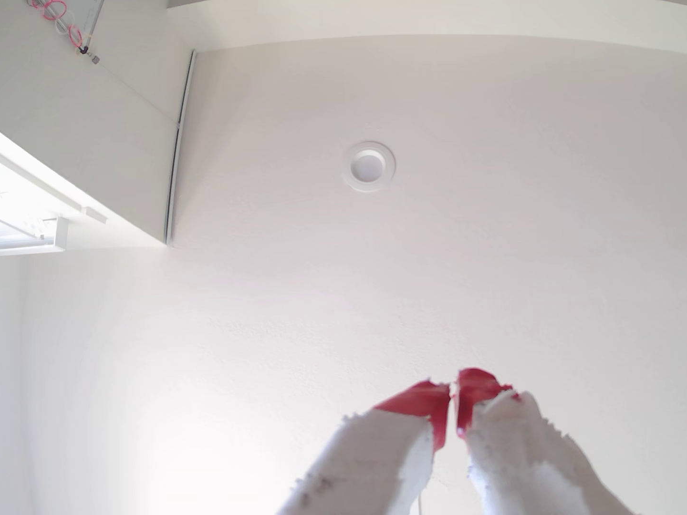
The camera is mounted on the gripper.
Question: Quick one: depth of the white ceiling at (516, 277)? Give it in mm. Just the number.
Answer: 1493

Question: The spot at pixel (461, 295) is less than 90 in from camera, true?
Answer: Yes.

